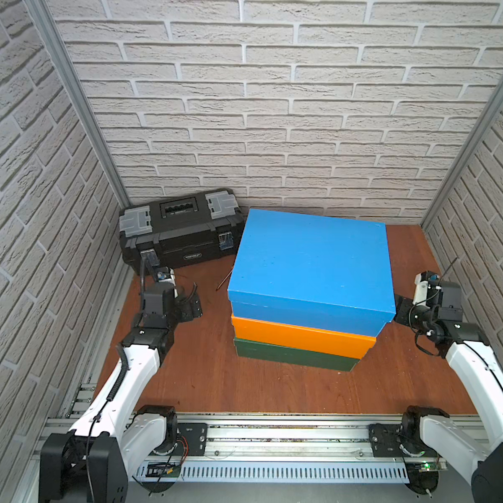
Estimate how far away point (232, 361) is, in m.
0.885
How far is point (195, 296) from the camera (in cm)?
78.9
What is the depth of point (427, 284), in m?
0.662
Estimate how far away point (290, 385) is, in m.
0.846
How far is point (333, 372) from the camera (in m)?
0.869
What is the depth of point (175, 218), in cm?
100.9
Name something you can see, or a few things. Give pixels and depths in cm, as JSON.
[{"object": "green shoebox", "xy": [247, 349], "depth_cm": 81.3}, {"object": "orange shoebox", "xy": [313, 339], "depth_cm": 68.2}, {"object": "blue shoebox", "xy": [275, 282], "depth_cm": 63.3}, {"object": "black grey toolbox", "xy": [215, 219], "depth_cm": 100.2}]
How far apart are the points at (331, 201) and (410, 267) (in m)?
0.381
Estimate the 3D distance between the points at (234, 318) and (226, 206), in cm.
45.2
